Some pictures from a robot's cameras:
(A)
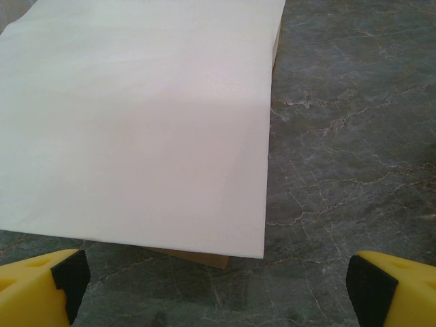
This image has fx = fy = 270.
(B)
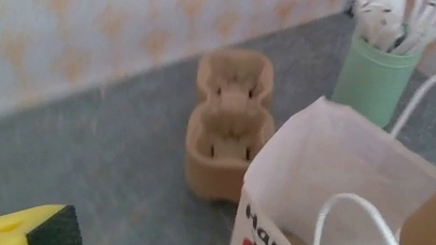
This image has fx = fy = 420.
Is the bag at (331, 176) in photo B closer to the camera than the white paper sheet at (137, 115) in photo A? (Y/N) N.
